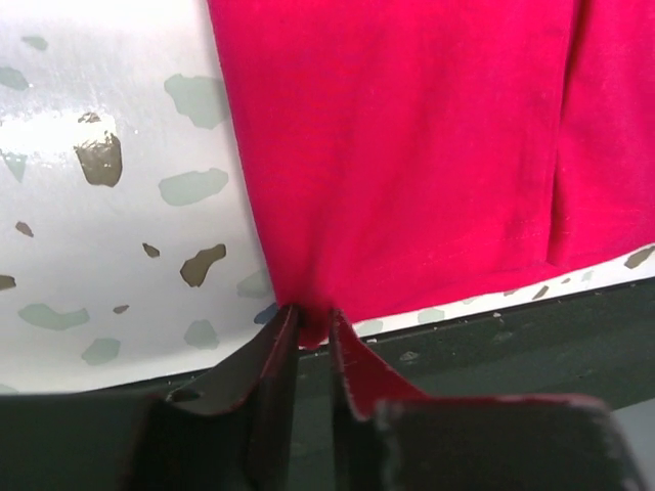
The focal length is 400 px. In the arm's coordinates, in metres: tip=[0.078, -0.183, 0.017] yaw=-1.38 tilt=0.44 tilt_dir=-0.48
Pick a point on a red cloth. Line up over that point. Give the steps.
Red cloth: pixel (444, 150)
Where the gripper would land: (309, 309)
Gap right in the image: about 0.050 m
Gap up in the image: about 0.057 m
Image right, in the arm's axes = (cos(yaw), sin(yaw)) = (cos(-1.38), sin(-1.38)) = (0.190, -0.982)
Image up, in the arm's axes = (-sin(yaw), cos(yaw)) = (0.982, 0.190)
Move = gap right * image right + gap up * image up = 0.050 * (0.190, -0.982) + 0.057 * (0.982, 0.190) = (0.065, -0.038) m
New position = tip + move = (0.078, -0.183) + (0.065, -0.038) = (0.143, -0.221) m
Length of the move = sqrt(0.065^2 + (-0.038)^2) = 0.075 m
Already lined up (within 0.02 m)? 0.075 >= 0.02, so no
